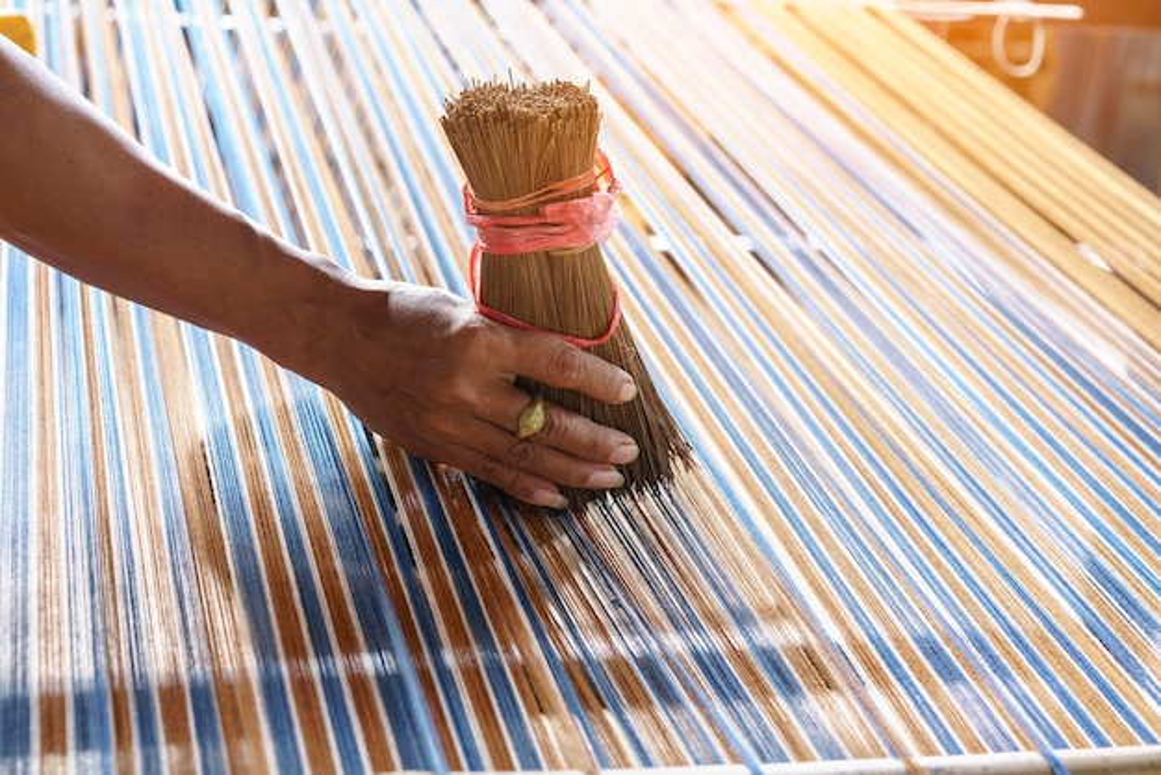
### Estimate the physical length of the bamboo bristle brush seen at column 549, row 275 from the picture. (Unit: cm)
22.0 centimetres

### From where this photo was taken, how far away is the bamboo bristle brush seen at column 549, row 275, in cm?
117.7 centimetres

